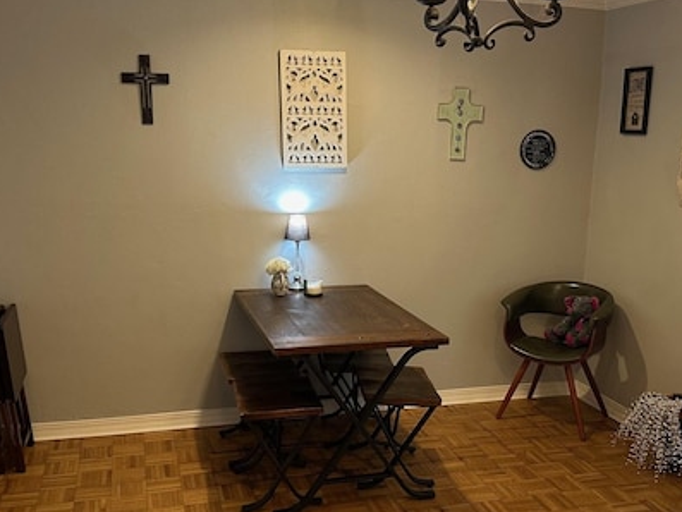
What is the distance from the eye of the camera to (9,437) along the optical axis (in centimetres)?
351

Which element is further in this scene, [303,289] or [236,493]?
[303,289]

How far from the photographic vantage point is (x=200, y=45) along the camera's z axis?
3865mm

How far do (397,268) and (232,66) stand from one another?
4.66ft

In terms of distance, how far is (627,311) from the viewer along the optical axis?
13.9ft

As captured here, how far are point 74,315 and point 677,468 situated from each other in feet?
10.2

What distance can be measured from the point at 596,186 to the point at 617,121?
0.42 m

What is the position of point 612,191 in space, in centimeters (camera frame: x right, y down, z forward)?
(159, -38, 438)

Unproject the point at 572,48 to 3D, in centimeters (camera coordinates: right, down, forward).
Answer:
(135, -121, 439)

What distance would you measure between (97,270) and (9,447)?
94 cm

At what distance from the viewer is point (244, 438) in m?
3.97

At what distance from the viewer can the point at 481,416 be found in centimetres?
435

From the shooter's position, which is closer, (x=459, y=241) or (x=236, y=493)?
(x=236, y=493)

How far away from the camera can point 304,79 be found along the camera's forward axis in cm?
400

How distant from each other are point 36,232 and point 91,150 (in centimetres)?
49

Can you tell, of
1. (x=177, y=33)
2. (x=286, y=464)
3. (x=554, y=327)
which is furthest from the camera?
(x=554, y=327)

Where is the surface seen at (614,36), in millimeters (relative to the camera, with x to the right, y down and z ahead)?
(1580, -1264, 4342)

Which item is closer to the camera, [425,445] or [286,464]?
[286,464]

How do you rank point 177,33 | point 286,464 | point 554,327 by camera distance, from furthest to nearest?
point 554,327
point 177,33
point 286,464

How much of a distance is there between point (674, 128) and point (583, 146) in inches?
28.0

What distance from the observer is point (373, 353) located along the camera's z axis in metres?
3.88

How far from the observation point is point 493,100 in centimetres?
431

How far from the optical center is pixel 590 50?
442 centimetres
